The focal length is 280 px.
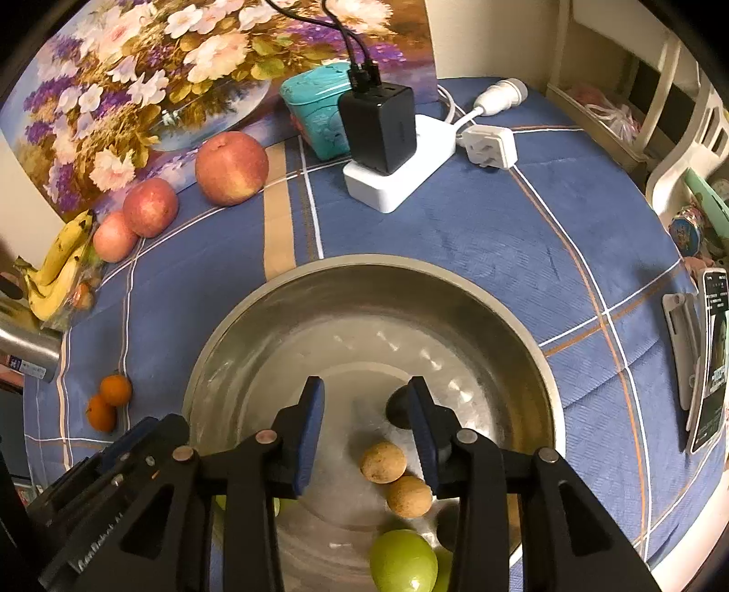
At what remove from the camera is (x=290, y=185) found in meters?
0.248

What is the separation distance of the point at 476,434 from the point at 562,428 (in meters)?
0.086

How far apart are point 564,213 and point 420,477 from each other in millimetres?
244

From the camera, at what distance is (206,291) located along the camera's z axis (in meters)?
0.217

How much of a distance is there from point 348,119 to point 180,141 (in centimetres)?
24.2

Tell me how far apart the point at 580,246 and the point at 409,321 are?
0.166 m

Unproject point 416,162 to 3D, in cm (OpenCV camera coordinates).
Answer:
(4.4, -12.3, 20.3)

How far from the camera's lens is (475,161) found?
0.224 m

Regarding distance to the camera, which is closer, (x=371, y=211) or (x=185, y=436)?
(x=185, y=436)

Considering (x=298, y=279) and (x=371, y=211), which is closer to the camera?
(x=298, y=279)

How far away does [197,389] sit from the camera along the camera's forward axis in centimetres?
15.8

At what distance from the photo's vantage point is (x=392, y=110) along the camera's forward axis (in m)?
0.147

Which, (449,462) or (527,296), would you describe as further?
(527,296)

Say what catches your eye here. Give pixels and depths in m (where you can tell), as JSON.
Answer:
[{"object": "green fruit", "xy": [403, 563]}, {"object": "teal tin", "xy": [315, 114], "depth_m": 0.201}, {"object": "dark round fruit", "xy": [395, 407], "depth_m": 0.160}, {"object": "steel bowl", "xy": [364, 267], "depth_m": 0.169}, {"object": "black charger", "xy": [387, 150], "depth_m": 0.172}, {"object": "metal can", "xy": [27, 350]}]

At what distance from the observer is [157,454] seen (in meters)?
0.095

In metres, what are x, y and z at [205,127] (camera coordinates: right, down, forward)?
(-0.189, -0.221, 0.238)

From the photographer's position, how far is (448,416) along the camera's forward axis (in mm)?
88

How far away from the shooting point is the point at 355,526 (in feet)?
0.460
